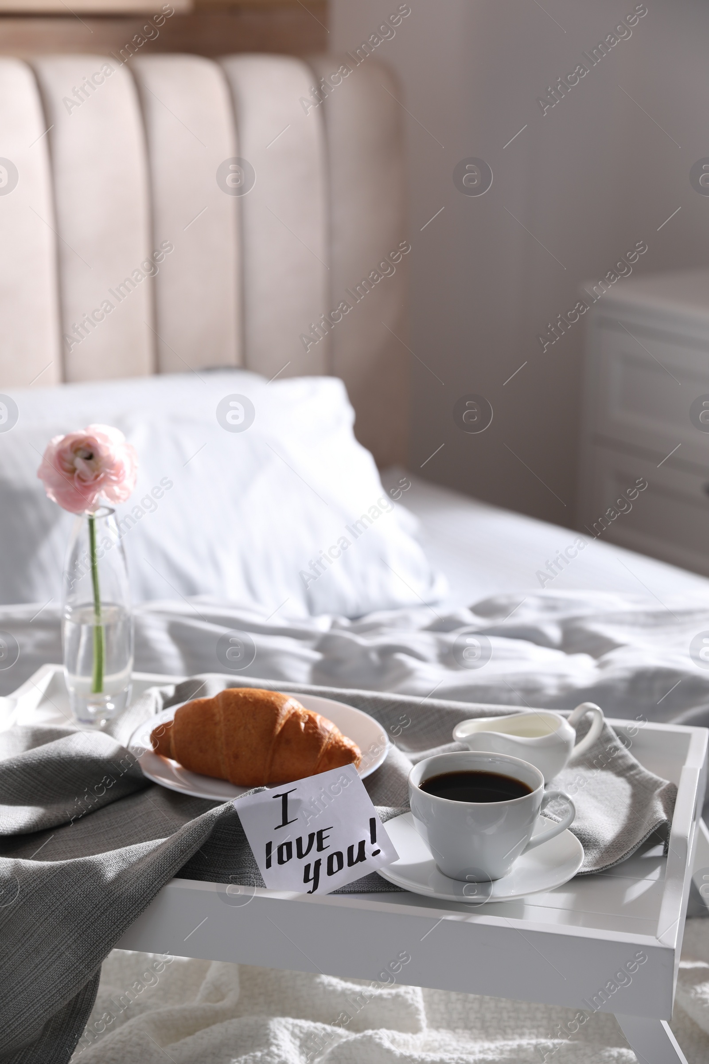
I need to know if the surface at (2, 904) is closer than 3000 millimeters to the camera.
yes

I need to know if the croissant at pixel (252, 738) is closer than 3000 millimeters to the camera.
yes

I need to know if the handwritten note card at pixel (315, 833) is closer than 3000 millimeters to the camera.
yes

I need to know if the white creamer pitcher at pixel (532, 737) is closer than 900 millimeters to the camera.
no

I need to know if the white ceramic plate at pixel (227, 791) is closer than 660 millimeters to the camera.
no

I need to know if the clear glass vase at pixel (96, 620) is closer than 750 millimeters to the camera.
no

